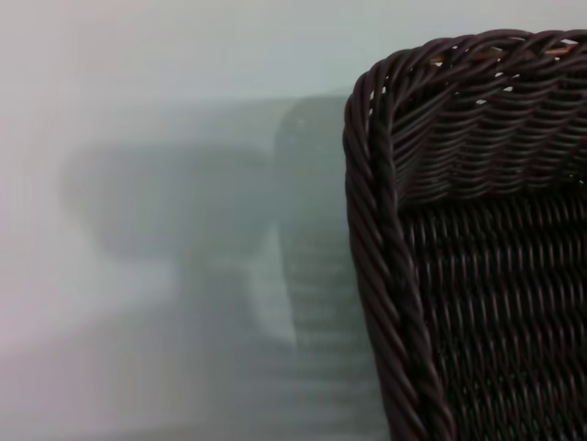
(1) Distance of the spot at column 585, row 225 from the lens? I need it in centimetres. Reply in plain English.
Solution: In camera coordinates, the spot at column 585, row 225 has a depth of 35.8 cm.
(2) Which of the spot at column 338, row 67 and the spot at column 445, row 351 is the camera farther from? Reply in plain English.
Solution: Measured from the camera, the farther of the spot at column 338, row 67 and the spot at column 445, row 351 is the spot at column 338, row 67.
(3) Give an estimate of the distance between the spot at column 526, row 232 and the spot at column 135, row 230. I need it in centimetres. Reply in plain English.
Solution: Going straight from the spot at column 526, row 232 to the spot at column 135, row 230 covers 23.7 cm.
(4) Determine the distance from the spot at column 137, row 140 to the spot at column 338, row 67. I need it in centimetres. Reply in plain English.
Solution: The spot at column 338, row 67 lies at a distance from the spot at column 137, row 140 of about 14.4 cm.
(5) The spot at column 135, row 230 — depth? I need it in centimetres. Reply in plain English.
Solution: The spot at column 135, row 230 lies at roughly 32.3 cm from the camera.
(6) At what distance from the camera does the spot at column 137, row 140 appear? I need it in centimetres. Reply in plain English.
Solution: The z-distance from the camera to the spot at column 137, row 140 is 34.1 cm.
